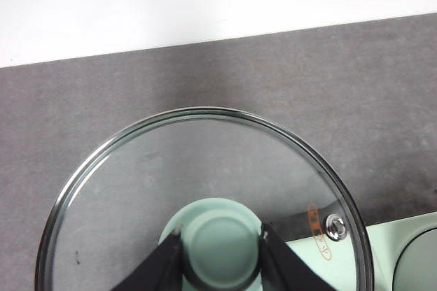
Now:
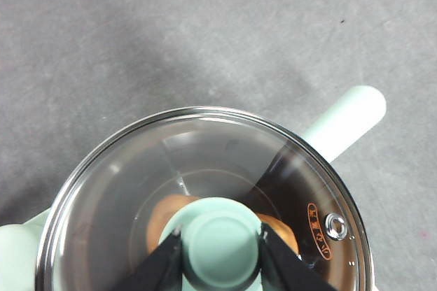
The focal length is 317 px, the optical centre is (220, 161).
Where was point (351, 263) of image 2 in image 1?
moved
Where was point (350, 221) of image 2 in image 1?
moved
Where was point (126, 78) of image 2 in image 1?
[391, 147]
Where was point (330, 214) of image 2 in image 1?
moved
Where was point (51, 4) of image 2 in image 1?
[346, 73]
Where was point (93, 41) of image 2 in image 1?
[372, 111]
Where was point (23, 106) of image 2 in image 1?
[314, 141]
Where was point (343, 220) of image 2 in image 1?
moved
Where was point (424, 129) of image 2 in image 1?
out of view
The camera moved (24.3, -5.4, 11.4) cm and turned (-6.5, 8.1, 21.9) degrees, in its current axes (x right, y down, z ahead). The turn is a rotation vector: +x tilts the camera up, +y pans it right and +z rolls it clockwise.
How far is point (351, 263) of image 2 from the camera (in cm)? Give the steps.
Same point in image 1: it moved, so can't triangulate
Depth ≈ 16.6 cm
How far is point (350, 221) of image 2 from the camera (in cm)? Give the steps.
Same point in image 1: it moved, so can't triangulate
Depth ≈ 17.2 cm
